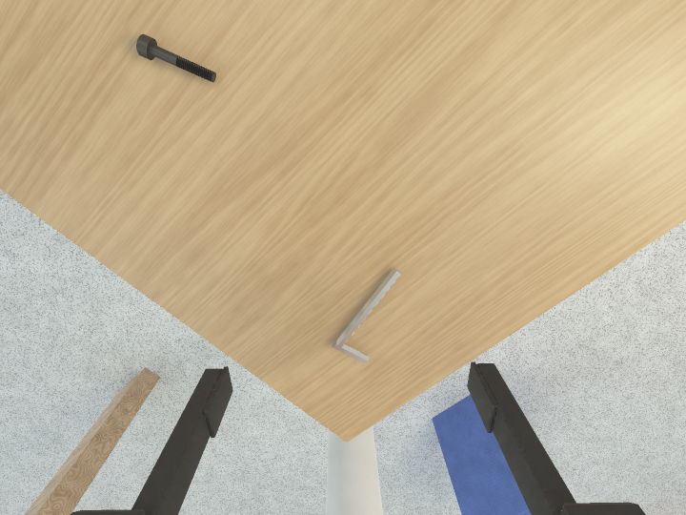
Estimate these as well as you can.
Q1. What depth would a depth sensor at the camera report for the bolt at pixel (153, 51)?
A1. About 124 millimeters.

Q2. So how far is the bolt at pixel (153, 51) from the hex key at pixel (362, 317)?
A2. About 144 millimeters.

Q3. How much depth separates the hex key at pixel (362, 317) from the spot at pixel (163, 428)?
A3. About 1288 millimeters.

